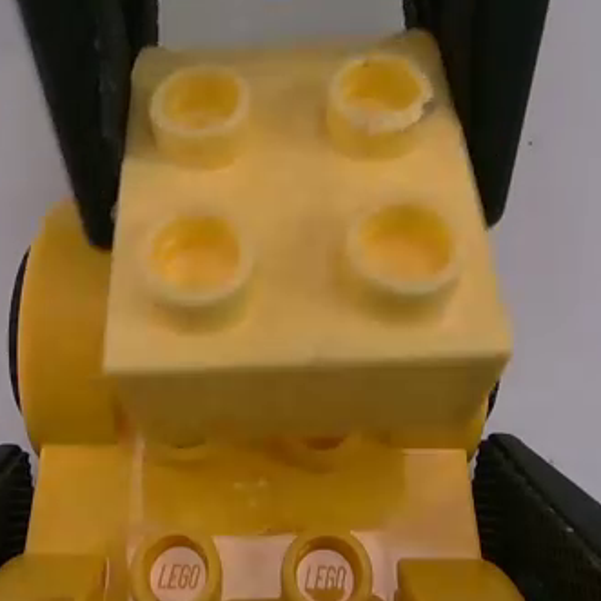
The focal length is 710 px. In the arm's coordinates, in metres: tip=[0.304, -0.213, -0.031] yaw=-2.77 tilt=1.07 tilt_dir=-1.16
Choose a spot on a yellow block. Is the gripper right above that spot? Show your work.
Yellow block: pixel (304, 284)
Spot straight below the gripper: (253, 480)
Offset right in the image ≈ 0.008 m
Offset up in the image ≈ 0.003 m
Image right, in the arm's axes = (cos(yaw), sin(yaw)) = (cos(-2.77), sin(-2.77)) = (-0.932, -0.363)
Image up, in the arm's axes = (-sin(yaw), cos(yaw)) = (0.363, -0.932)
Move = offset right × image right + offset up × image up = 0.008 × (-0.932, -0.363) + 0.003 × (0.363, -0.932) = (-0.006, -0.006) m
New position = tip + move = (0.304, -0.213) + (-0.006, -0.006) = (0.298, -0.219) m
Length of the move = √((-0.006)² + (-0.006)²) = 0.008 m
Lined up (within 0.02 m)? 0.008 < 0.02, so yes
